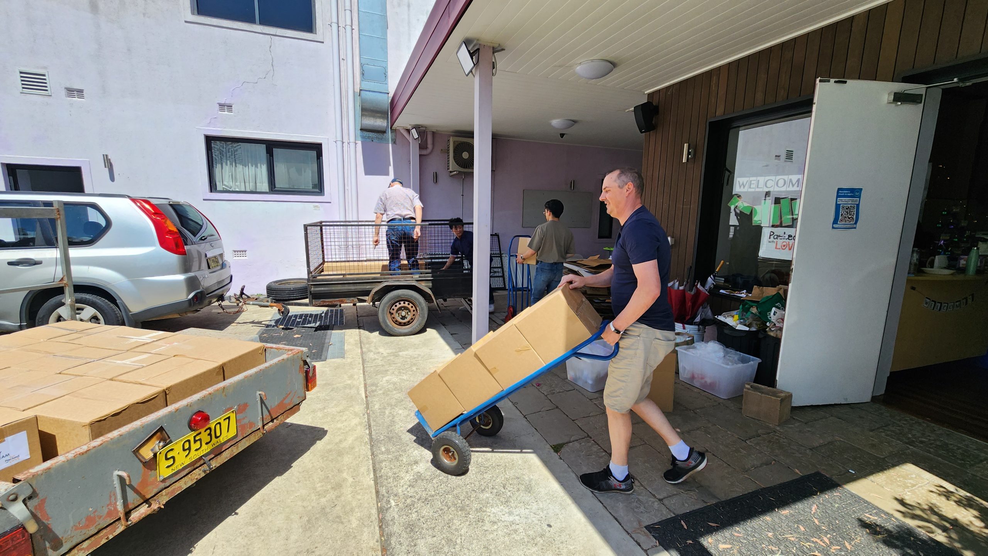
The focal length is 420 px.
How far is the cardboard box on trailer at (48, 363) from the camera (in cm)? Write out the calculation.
Endpoints: (15, 366), (91, 360)
Real size ~ 38.6 cm
Size in the image = sqrt((91 - 15)**2 + (366 - 360)**2) = 76 px
Distance from the camera = focal length * real size / size in the image = 420 * 38.6 / 76 = 213.3 cm
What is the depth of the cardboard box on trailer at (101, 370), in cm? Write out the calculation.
Endpoints: (61, 372), (142, 366)
Real size ~ 40.1 cm
Size in the image = sqrt((142 - 61)**2 + (372 - 366)**2) = 81 px
Distance from the camera = focal length * real size / size in the image = 420 * 40.1 / 81 = 207.9 cm
